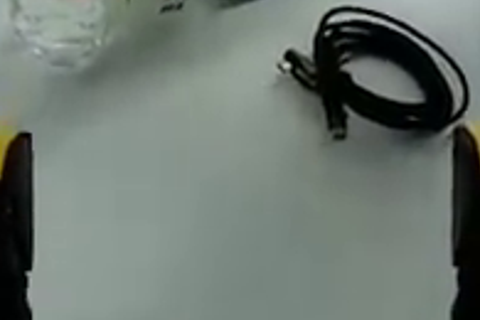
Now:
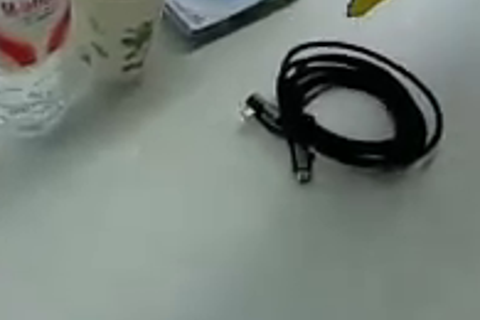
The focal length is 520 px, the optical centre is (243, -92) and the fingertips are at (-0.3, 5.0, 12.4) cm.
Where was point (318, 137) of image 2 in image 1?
[353, 95]
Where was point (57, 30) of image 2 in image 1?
out of view
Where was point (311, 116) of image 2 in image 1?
[347, 74]
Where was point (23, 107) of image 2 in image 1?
[64, 40]
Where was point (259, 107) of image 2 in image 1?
[296, 61]
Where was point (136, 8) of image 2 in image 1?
out of view
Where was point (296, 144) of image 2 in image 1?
[330, 100]
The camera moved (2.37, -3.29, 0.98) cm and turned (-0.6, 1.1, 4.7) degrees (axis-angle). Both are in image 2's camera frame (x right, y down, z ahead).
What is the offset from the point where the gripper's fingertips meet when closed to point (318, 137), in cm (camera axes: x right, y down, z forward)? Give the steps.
Match in image 1: (353, 95)
Lens distortion: too large to triangulate
Depth by eye ≈ 27.9 cm
Right of the camera ≈ 4.4 cm
Down from the camera ≈ 13.3 cm
From the fingertips = (right, down, depth) − fingertips = (4.4, 13.3, 27.9) − (-0.3, 5.0, 12.4) = (4.7, 8.3, 15.5) cm
Is that point where the fingertips would close? no
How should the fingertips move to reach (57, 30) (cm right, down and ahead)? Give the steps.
Match in image 1: out of view, so can't triangulate
Depth by eye ≈ 23.3 cm
Right of the camera ≈ -8.9 cm
Down from the camera ≈ 5.8 cm
From the fingertips = (right, down, depth) − fingertips = (-8.9, 5.8, 23.3) − (-0.3, 5.0, 12.4) = (-8.6, 0.8, 10.9) cm
Is that point where the fingertips would close? no
